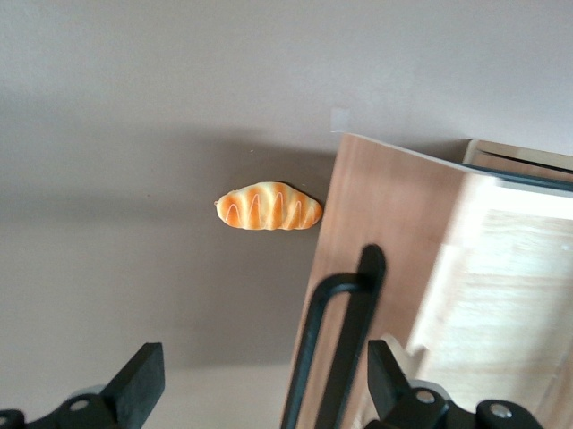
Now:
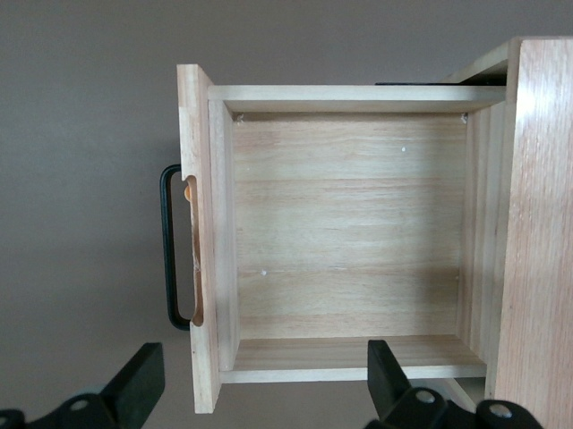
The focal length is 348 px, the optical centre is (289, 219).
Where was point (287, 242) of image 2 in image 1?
hidden
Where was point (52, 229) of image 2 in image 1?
[1, 234]
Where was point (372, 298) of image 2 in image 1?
[471, 396]
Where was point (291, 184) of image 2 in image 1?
hidden
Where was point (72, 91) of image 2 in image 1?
[50, 25]
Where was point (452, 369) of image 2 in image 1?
out of view
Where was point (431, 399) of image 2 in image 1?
on the gripper
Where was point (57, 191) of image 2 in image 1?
[13, 181]
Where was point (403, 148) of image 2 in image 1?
[564, 246]
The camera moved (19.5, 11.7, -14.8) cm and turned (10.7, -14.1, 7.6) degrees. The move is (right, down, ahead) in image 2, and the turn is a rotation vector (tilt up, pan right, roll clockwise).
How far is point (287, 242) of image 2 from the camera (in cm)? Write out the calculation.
In image 1: hidden, so can't triangulate
Depth ≈ 39.7 cm
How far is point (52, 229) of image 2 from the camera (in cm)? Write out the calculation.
In image 1: (1, 234)
Lens distortion: small
Corrected for the turn = (1, 234) rotated by (-10.7, 14.1, -7.6) degrees = (124, 322)
Disparity in y = 322 - 229 = 93 px
Pixels from centre = 322 - 219 = 103 px
Depth = (focal length * move down - pixels from centre * move ahead) / disparity = (348 * 11.7 - 103 * (-14.8)) / 93 = (4071.6 - (-1524.4)) / 93 = 5596 / 93 = 60.2 cm
